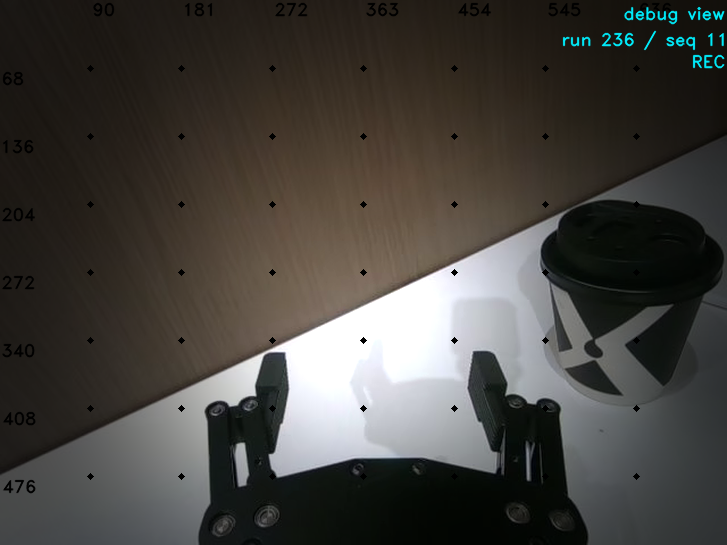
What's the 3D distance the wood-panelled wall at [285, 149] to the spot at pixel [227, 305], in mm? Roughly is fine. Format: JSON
{"value_mm": 136}
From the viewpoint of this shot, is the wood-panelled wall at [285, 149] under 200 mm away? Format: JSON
{"value": false}
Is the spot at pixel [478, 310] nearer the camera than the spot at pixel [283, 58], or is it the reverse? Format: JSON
{"value": "spot at pixel [283, 58]"}
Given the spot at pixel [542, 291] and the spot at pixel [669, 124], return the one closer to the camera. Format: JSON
{"value": "spot at pixel [542, 291]"}
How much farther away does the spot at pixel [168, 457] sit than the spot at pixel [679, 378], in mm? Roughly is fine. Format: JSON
{"value_mm": 44}
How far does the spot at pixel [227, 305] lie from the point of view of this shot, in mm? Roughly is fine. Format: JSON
{"value_mm": 372}
